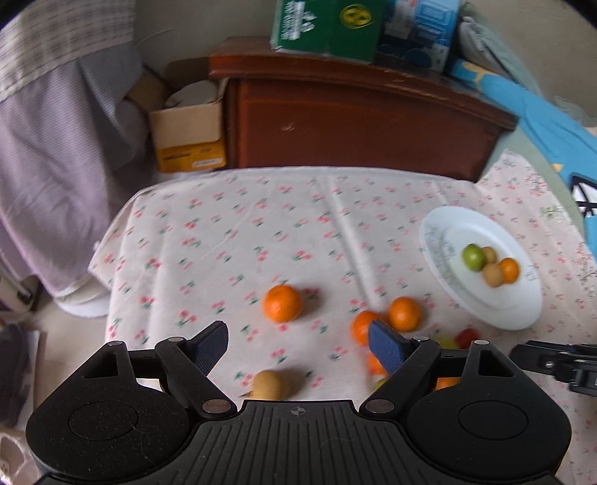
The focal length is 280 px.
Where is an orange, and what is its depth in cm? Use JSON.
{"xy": [283, 302], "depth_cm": 21.8}
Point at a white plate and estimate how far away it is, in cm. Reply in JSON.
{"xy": [508, 307], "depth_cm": 26.2}
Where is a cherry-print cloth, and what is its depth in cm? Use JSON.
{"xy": [193, 253], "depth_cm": 26.8}
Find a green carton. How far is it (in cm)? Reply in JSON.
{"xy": [332, 27], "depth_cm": 22.5}
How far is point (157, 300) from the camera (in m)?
0.226
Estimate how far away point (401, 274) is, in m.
0.284
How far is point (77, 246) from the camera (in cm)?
38.9
